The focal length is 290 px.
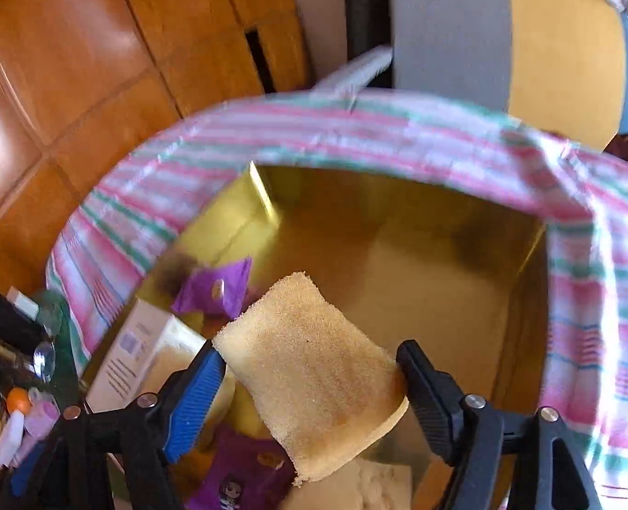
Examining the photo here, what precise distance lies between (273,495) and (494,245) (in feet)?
0.77

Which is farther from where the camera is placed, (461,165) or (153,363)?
(461,165)

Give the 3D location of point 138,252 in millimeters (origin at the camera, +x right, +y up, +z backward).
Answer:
(-221, 4, -308)

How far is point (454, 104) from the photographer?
1.115ft

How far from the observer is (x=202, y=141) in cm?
47.9

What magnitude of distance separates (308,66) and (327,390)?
1382mm

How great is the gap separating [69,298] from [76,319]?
5.1 cm

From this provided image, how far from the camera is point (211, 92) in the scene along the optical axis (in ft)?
2.60

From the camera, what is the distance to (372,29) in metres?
0.72

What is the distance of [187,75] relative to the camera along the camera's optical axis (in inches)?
27.22

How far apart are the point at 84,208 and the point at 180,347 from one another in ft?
1.84

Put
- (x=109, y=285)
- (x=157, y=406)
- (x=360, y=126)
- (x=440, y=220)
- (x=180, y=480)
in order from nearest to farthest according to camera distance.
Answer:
(x=157, y=406)
(x=180, y=480)
(x=440, y=220)
(x=109, y=285)
(x=360, y=126)

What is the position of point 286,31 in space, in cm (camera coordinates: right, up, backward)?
(-11.1, 95.3, -92.3)

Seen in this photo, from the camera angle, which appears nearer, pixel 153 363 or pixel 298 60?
pixel 153 363

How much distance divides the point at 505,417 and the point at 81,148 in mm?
845

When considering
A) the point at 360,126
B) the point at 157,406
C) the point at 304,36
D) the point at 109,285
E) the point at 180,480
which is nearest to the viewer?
the point at 157,406

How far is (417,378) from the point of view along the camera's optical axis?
84 millimetres

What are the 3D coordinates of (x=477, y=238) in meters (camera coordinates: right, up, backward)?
(0.137, 0.015, -0.209)

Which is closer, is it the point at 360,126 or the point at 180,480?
the point at 180,480

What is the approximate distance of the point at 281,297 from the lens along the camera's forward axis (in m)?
0.11

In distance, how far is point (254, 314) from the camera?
11.0 cm

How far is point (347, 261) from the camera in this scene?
0.763 feet

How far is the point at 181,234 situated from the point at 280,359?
0.17m
